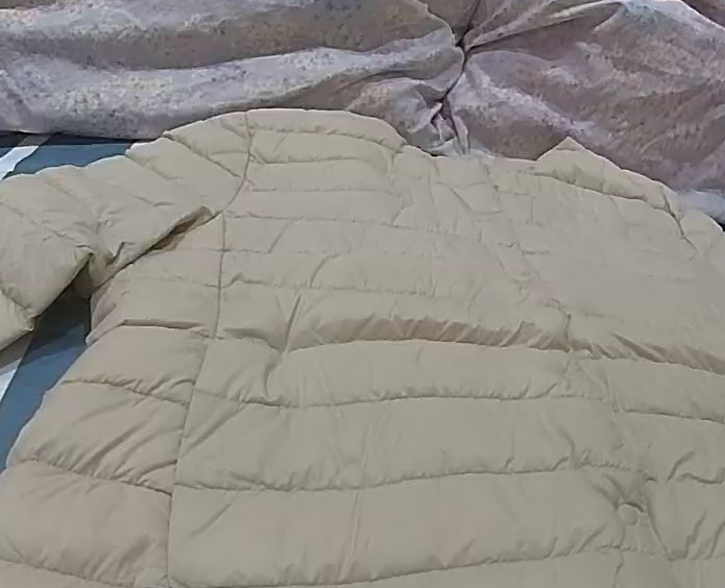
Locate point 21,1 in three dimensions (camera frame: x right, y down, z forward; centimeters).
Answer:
(-35.3, -31.2, 54.2)

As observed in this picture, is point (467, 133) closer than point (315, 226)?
No

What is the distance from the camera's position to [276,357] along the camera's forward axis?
319 millimetres

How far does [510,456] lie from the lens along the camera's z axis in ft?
0.884

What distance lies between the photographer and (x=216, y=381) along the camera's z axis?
0.971 ft

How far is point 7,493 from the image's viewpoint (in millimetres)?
225

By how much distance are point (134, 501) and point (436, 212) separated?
12.62 inches

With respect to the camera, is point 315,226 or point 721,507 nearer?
point 721,507

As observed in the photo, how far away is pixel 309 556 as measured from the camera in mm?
224

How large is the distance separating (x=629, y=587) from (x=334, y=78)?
513 mm

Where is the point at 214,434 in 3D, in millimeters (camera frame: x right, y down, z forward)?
(-66, 59, 272)

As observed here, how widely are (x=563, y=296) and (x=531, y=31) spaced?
0.345 metres

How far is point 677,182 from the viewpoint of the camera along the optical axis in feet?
2.057

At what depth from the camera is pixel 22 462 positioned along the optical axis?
0.241m

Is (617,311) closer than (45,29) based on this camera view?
Yes

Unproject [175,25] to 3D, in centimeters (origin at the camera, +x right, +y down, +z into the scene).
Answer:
(-18.4, -26.4, 56.7)

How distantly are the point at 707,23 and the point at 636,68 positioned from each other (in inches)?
3.97

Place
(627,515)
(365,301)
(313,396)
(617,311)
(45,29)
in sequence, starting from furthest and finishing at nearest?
(45,29) → (617,311) → (365,301) → (313,396) → (627,515)

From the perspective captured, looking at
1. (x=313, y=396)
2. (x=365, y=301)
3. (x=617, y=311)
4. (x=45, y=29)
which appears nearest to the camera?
(x=313, y=396)

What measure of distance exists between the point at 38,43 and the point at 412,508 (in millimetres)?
577

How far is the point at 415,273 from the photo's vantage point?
391 millimetres

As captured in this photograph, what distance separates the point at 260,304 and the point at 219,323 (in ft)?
0.083

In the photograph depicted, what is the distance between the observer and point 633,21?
0.564 meters
